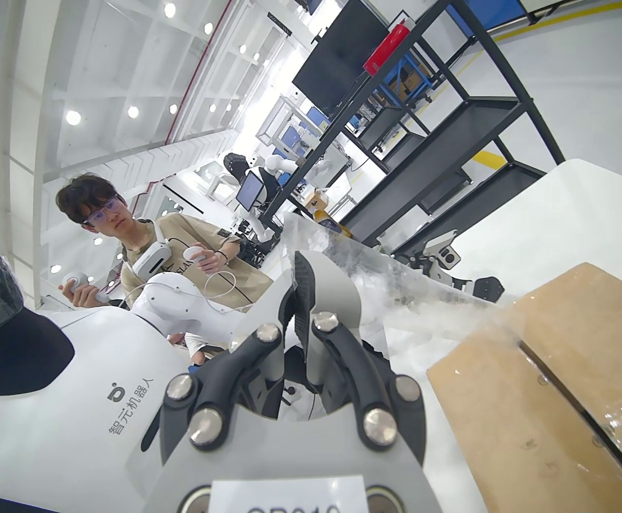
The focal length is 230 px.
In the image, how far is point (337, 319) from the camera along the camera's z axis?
85 mm

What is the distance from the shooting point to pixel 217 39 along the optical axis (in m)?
3.697

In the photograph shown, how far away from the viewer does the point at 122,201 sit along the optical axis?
810 millimetres

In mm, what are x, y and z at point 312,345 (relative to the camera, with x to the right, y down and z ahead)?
(2, 32, 87)

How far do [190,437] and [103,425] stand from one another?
343 mm

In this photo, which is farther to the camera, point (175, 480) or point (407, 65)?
point (407, 65)

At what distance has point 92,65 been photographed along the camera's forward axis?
2626 millimetres

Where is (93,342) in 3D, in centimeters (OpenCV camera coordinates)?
(-30.3, 11.7, 32.0)

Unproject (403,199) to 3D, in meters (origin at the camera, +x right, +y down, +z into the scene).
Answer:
(0.326, -0.198, 0.776)

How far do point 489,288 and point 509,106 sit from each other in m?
0.616

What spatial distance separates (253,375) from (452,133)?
39.11 inches

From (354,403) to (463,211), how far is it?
46.87 inches

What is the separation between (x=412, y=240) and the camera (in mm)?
1137

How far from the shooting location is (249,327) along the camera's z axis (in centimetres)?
9.1

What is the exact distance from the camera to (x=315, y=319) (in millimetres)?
87

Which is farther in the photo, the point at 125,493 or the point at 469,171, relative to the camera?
the point at 469,171

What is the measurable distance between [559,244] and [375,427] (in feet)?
1.966

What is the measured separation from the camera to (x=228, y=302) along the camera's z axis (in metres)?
0.844

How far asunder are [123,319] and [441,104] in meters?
3.239

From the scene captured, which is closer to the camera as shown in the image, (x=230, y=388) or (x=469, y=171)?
(x=230, y=388)

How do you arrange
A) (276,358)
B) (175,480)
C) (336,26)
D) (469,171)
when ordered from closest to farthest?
(175,480) < (276,358) < (469,171) < (336,26)

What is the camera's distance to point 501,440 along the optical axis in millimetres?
219

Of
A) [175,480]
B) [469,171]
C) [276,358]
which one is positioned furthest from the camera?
[469,171]
